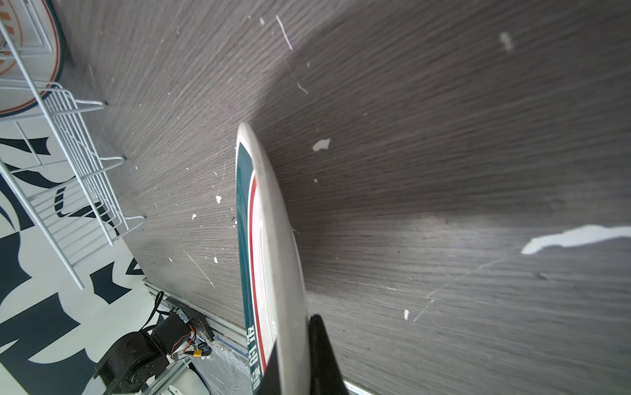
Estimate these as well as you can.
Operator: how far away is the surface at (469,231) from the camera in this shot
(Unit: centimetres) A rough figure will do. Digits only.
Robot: 10
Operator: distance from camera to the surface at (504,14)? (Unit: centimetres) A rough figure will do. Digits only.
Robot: 7
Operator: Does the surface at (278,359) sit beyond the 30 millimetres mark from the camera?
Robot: Yep
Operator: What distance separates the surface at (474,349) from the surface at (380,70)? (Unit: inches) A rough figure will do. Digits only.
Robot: 6
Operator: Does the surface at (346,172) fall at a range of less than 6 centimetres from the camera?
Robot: Nope
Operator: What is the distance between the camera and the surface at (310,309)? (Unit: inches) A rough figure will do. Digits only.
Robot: 8
